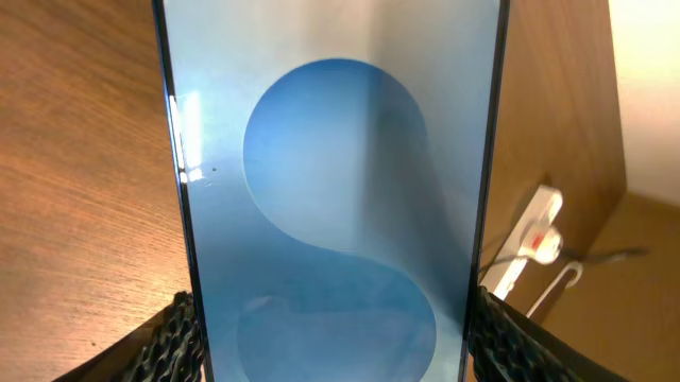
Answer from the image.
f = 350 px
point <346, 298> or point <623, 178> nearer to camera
point <346, 298>

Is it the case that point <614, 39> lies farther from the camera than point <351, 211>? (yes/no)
yes

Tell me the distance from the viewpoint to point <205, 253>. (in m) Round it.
approximately 0.09 m

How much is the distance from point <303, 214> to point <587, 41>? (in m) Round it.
approximately 0.54 m

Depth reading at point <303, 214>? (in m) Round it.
approximately 0.09 m

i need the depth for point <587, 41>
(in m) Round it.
approximately 0.45 m

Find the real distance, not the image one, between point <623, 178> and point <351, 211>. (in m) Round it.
approximately 0.94 m

